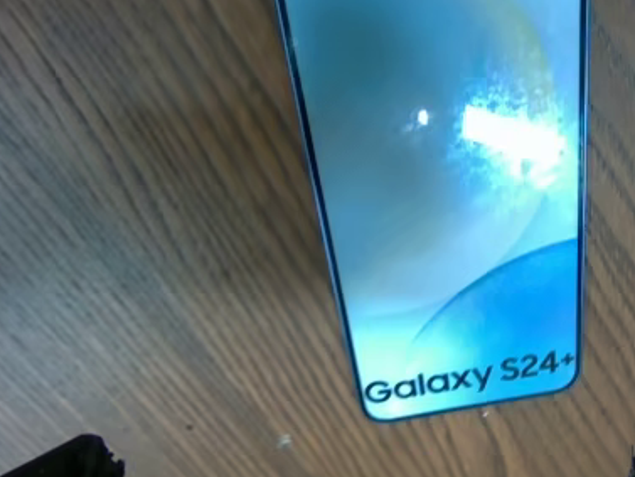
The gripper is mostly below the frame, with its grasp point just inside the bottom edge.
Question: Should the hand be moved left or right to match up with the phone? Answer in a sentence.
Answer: Measured against the claw, the phone lies right.

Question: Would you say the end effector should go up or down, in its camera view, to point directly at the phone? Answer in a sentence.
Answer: In my own camera frame, to point at the phone I have to go up.

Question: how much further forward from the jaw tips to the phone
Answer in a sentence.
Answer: To be level with the phone, the gripper must still advance 7.5 cm.

